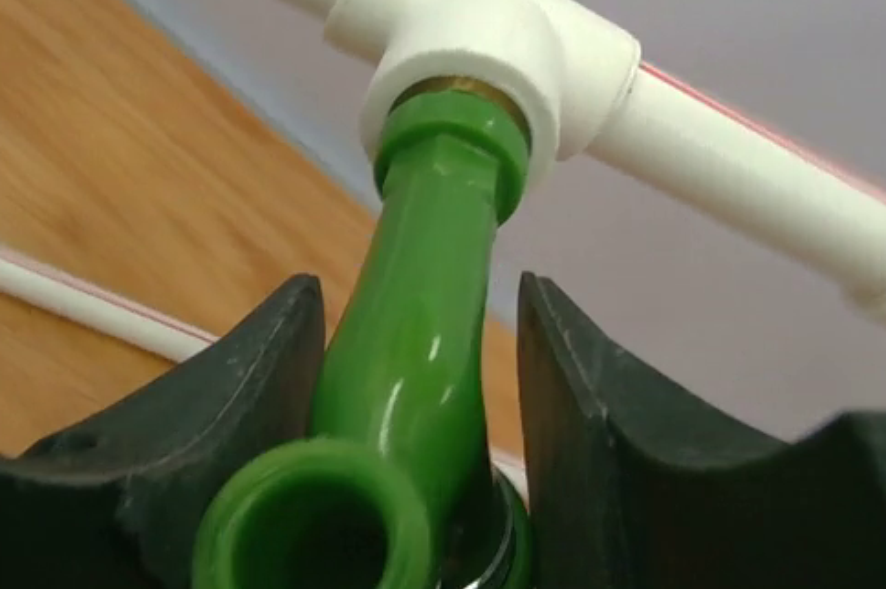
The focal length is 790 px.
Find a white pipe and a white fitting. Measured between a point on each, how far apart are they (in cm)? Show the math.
White pipe: pixel (709, 158), depth ≈ 17.9 cm
White fitting: pixel (473, 32), depth ≈ 14.3 cm
Offset across the image ≈ 6.0 cm
Depth offset = 17.9 - 14.3 = 3.6 cm
Total distance = sqrt(offset across the image^2 + depth offset^2) = sqrt(6.0^2 + 3.6^2) = 7.0 cm
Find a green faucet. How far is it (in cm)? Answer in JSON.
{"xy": [365, 529], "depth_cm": 8.0}
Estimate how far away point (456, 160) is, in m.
0.128
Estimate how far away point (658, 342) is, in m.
0.672
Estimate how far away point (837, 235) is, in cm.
18.6
